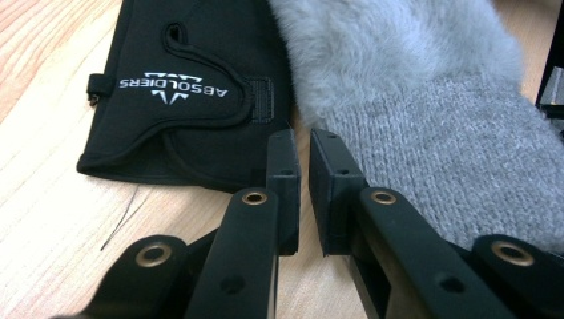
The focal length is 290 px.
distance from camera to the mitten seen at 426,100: 150mm
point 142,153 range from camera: 128mm
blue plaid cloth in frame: no
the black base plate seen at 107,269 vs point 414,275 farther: no black base plate visible
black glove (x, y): 193,80
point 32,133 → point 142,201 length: 60mm
